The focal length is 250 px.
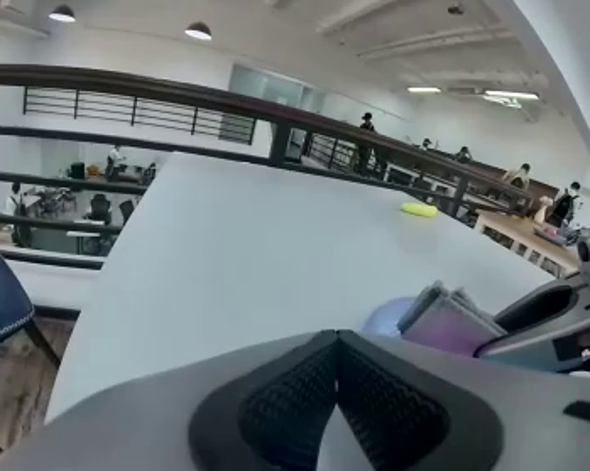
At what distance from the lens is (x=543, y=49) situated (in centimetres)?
110.1

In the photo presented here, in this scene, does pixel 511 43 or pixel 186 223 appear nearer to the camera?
pixel 186 223

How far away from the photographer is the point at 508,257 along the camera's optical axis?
564 mm

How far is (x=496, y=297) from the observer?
0.355 metres

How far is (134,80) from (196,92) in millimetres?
223

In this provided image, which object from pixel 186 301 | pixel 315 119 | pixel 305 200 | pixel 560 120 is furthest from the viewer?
pixel 560 120

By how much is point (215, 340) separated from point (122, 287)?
4.38 inches

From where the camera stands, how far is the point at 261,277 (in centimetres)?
31.1

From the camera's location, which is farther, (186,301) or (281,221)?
(281,221)

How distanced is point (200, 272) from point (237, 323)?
8.7cm

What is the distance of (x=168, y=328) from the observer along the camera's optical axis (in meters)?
0.210

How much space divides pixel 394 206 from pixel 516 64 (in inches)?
200.83

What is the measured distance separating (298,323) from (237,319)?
0.194 ft

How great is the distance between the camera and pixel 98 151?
19.362ft

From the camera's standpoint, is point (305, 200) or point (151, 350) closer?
point (151, 350)

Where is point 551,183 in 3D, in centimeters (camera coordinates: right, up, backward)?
(513.9, 92.5, -353.8)

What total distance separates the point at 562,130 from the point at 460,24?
9.964 ft

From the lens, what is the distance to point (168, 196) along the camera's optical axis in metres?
0.462

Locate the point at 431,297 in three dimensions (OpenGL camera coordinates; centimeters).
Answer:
(10.8, -5.3, -18.6)

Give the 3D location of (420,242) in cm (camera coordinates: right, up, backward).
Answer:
(28.2, -2.0, -53.6)

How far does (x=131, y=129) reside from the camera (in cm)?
554.8

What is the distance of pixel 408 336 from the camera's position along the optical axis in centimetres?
20.0

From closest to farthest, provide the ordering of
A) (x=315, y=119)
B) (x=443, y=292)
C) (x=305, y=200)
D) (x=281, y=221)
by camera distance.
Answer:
(x=443, y=292)
(x=281, y=221)
(x=305, y=200)
(x=315, y=119)
